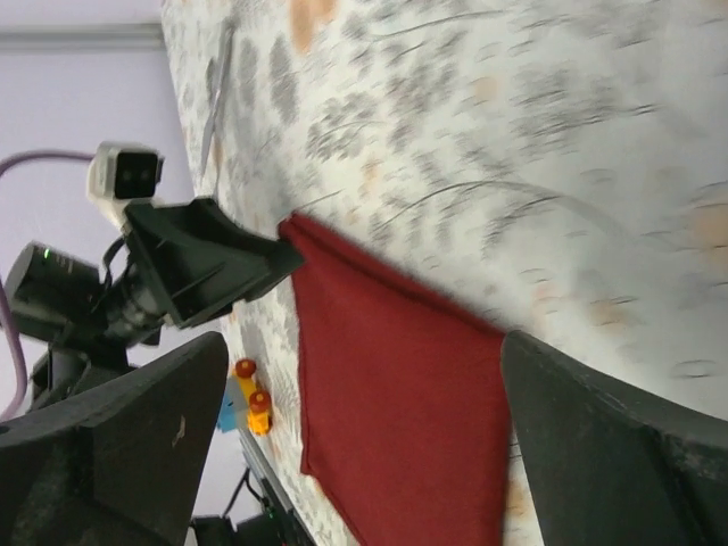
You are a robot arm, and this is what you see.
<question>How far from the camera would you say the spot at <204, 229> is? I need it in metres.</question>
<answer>around 0.408 m</answer>
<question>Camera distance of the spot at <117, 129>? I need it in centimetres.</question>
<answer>around 83.4 cm</answer>
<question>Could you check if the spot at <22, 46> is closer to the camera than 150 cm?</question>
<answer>yes</answer>
